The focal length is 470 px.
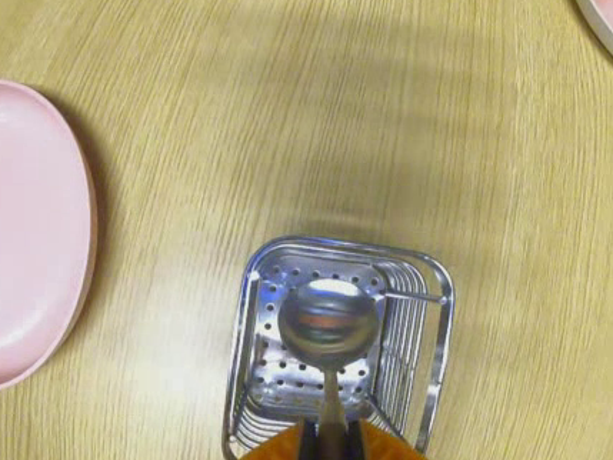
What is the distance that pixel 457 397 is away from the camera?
25.6 centimetres

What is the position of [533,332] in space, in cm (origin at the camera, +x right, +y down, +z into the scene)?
(14.2, 7.4, 26.4)

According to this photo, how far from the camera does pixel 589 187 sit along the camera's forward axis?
278 mm

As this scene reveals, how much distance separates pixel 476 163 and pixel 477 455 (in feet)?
0.701

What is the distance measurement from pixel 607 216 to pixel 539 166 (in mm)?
67

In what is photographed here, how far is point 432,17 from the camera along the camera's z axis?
0.940 ft

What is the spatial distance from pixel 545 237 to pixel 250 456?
239mm

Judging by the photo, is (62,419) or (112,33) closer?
(62,419)

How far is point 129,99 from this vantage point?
0.269 metres

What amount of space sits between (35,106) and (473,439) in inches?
14.09

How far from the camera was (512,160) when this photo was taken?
10.89 inches

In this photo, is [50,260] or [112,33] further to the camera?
[112,33]

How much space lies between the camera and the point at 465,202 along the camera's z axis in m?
0.271

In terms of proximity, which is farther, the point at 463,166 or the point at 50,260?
the point at 463,166

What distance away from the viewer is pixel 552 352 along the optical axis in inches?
10.34

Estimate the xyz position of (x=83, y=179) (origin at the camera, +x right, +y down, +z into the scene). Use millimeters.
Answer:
(-126, -33, 242)

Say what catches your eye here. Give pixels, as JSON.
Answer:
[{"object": "wire cutlery holder", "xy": [407, 335]}]

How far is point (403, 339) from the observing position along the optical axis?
246 millimetres
